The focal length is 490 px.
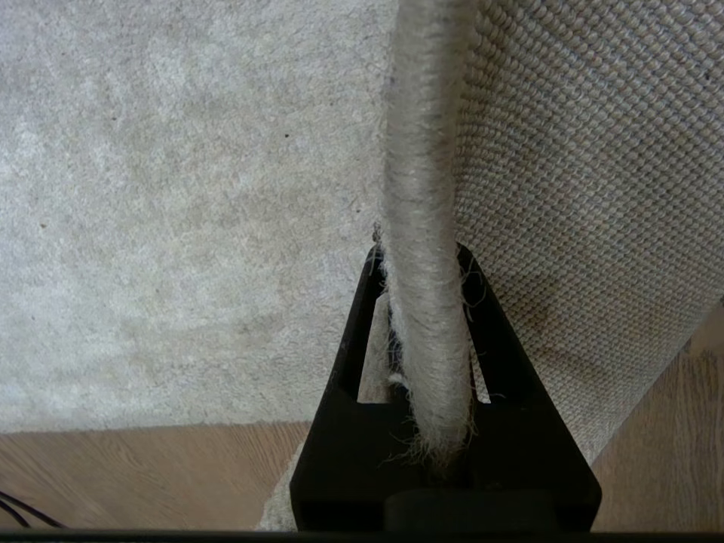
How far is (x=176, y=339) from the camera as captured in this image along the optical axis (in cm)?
36.2

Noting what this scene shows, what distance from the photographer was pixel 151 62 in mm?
240

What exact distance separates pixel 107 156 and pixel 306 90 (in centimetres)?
12.4

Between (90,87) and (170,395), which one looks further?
(170,395)

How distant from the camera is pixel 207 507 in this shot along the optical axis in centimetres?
52.4

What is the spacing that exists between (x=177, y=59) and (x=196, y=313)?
0.168 m

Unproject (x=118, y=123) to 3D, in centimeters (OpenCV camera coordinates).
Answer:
(-12.6, -7.8, 26.3)

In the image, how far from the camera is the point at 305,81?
0.763 feet

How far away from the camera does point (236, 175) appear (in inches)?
10.64

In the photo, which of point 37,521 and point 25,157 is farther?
point 37,521

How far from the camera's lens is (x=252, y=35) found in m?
0.224

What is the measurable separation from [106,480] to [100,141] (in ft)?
1.346

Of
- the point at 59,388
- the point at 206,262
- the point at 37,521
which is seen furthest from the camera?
the point at 37,521

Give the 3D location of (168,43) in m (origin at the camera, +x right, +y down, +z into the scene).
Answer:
(-0.089, -0.106, 0.233)

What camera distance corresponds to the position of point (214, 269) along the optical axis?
12.38 inches

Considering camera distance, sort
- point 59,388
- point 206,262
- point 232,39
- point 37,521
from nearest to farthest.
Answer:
point 232,39 → point 206,262 → point 59,388 → point 37,521

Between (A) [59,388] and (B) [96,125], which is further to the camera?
(A) [59,388]

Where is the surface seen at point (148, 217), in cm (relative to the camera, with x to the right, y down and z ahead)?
(-12.6, -3.2, 29.9)

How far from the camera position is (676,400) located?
0.360 meters

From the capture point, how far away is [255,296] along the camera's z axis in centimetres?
32.2

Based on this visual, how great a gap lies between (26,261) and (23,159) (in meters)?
0.084

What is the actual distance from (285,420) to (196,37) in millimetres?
284

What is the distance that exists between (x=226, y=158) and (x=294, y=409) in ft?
0.687
